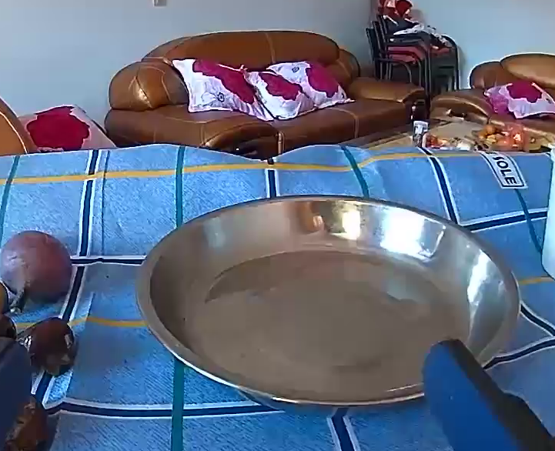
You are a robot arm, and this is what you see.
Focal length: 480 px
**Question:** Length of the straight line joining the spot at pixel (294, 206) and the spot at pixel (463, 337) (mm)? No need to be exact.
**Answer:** 173 mm.

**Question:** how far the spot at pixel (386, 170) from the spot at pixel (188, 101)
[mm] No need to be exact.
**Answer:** 2149 mm.

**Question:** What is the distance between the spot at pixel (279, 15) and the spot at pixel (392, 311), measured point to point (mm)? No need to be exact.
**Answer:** 3488 mm.

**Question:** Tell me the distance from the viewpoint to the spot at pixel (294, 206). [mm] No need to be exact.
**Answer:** 383 mm.

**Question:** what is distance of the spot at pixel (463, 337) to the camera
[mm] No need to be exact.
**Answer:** 273 mm.

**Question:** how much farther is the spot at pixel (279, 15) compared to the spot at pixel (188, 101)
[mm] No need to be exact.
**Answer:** 974 mm.

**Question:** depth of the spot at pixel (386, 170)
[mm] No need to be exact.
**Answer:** 413 mm.

